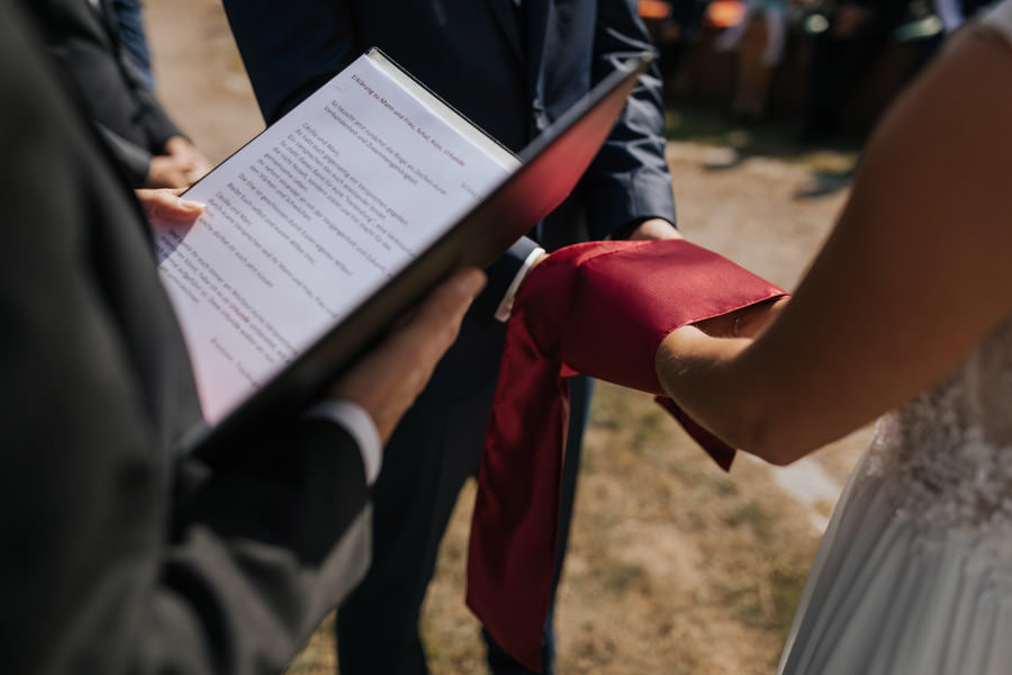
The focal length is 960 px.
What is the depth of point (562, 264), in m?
0.75
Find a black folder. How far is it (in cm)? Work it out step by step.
Position in the image: (436, 264)
Edges: (210, 460), (652, 59)
Apparent size = √((652 − 210)² + (460 − 59)²) = 597 px
Actual size ≈ 33.4 cm
Distance from the camera = focal length × actual size ÷ apparent size = 960 × 33.4 ÷ 597 = 53.7 cm
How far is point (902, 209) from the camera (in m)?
0.48
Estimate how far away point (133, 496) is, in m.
0.41
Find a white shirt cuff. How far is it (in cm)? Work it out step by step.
Position in the image: (355, 430)
Edges: (327, 398), (381, 465)
Apparent size = √((381 − 327)² + (465 − 398)²) = 86 px
Actual size ≈ 4.7 cm
Distance from the camera = focal length × actual size ÷ apparent size = 960 × 4.7 ÷ 86 = 52.5 cm
